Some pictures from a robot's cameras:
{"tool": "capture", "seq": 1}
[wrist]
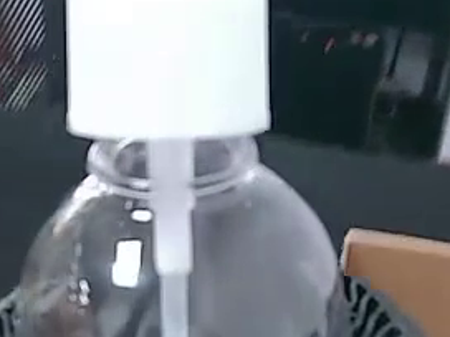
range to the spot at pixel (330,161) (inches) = 19.3
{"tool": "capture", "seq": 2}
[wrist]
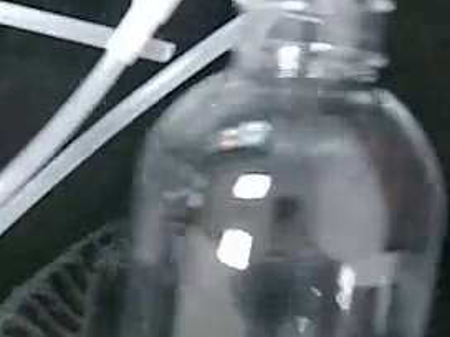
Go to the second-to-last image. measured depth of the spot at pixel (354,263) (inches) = 12.9
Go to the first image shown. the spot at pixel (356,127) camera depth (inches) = 64.0
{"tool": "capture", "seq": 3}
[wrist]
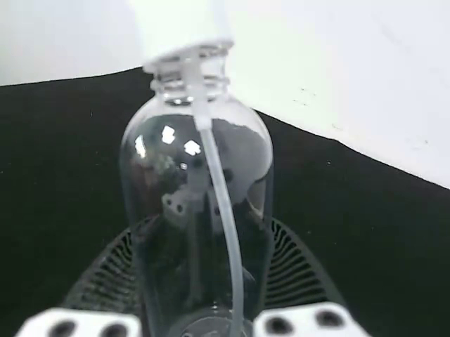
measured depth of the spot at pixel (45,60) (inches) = 26.4
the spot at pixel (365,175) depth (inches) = 10.2
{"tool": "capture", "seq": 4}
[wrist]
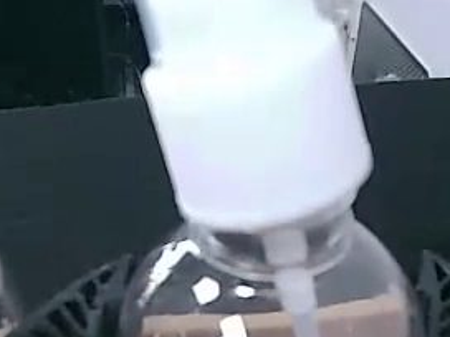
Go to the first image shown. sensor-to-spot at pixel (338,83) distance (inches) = 61.9
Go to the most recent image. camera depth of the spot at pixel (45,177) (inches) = 13.1
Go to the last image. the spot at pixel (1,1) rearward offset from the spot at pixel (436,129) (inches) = 41.2
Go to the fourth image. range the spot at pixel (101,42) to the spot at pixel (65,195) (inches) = 46.1
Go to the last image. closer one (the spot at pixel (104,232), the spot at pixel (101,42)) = spot at pixel (104,232)
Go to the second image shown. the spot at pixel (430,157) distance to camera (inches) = 4.5
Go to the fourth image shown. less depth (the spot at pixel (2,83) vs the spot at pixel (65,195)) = spot at pixel (65,195)
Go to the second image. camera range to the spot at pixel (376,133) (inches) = 4.2
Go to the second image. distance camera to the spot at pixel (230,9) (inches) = 4.6
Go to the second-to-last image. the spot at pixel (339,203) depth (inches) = 8.7
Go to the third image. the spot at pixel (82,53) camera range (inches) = 22.9
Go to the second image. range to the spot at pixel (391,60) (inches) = 4.5
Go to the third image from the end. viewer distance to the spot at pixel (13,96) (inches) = 4.9
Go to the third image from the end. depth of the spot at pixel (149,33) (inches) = 4.4
